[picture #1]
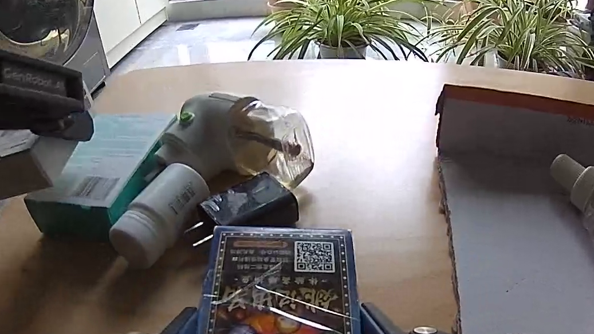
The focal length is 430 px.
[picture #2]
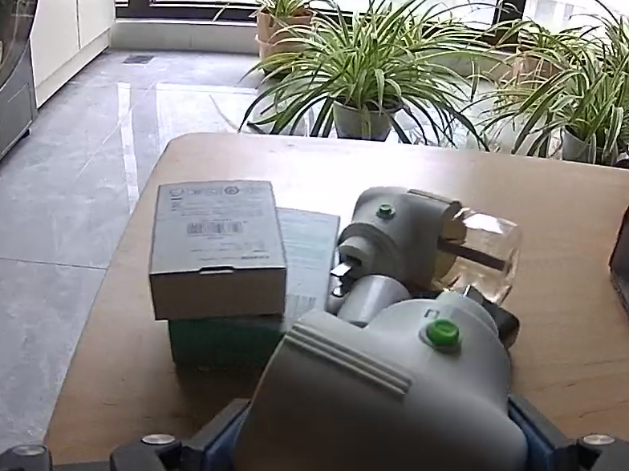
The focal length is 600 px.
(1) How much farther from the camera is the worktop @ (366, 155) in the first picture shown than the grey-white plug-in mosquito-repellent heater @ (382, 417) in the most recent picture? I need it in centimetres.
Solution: 17.2 cm.
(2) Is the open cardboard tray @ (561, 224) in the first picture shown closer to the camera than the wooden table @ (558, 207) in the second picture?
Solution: Yes.
